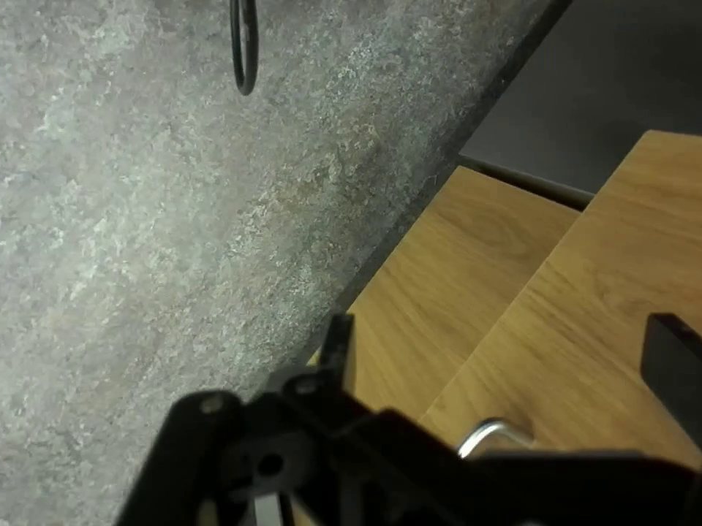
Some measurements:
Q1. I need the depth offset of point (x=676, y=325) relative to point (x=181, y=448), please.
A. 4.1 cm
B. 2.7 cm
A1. A.

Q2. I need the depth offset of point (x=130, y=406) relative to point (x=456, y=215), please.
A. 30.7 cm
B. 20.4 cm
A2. B.

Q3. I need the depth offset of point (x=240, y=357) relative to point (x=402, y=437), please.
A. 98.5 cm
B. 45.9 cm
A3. A.

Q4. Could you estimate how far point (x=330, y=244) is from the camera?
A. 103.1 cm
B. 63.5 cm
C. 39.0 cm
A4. A.

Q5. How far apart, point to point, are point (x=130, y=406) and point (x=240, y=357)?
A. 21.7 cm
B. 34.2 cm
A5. A.

